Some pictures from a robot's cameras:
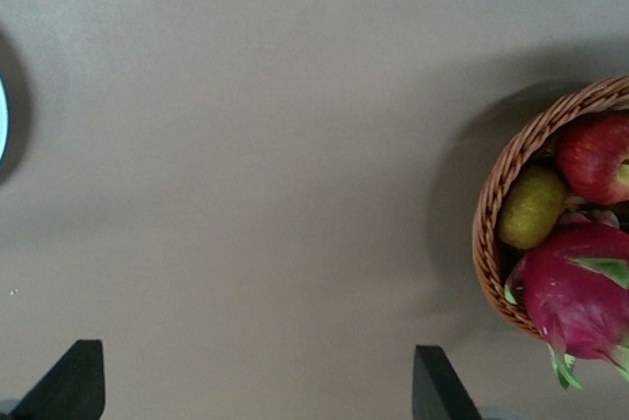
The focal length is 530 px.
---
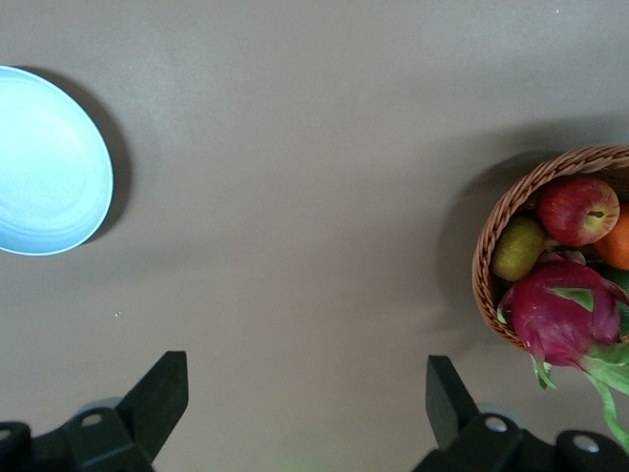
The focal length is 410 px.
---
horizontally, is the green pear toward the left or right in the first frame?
Right

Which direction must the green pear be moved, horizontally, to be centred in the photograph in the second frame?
Left

